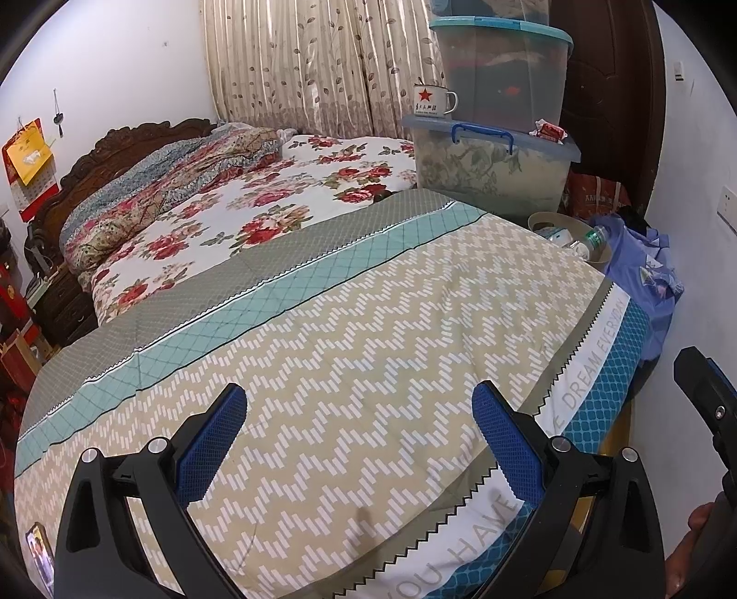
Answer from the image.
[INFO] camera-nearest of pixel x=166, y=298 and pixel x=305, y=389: pixel x=305, y=389
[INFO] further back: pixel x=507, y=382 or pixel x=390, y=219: pixel x=390, y=219
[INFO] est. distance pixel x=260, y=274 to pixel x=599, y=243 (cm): 70.5
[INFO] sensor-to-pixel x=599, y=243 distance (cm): 45.3
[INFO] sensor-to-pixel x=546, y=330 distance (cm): 29.2
